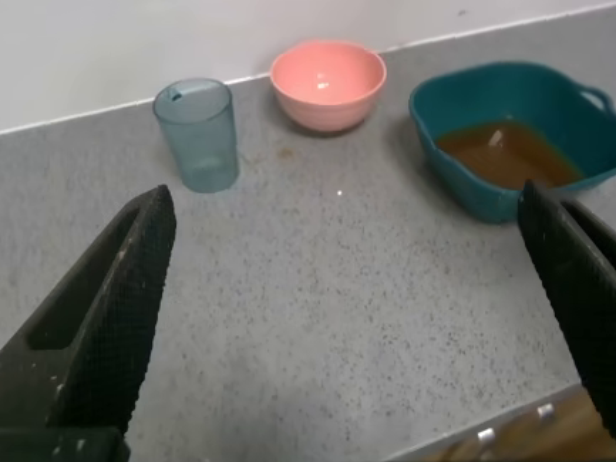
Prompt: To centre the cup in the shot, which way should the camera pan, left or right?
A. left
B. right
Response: A.

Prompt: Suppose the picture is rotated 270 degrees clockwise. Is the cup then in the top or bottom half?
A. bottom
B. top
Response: A.

